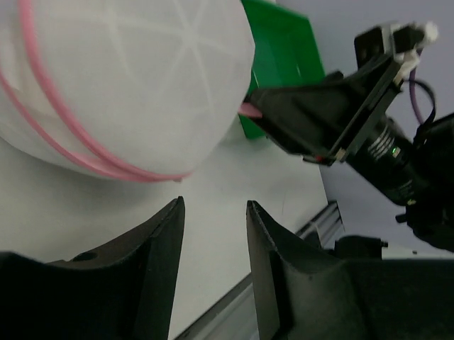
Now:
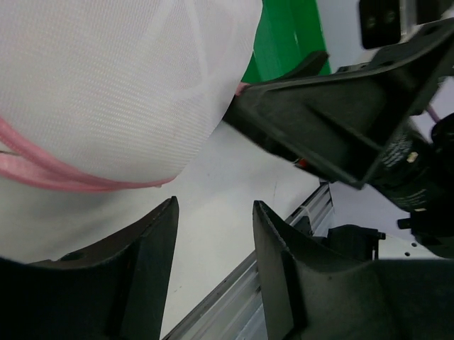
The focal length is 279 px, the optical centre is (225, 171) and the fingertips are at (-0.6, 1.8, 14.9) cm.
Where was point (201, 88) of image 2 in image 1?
[207, 108]
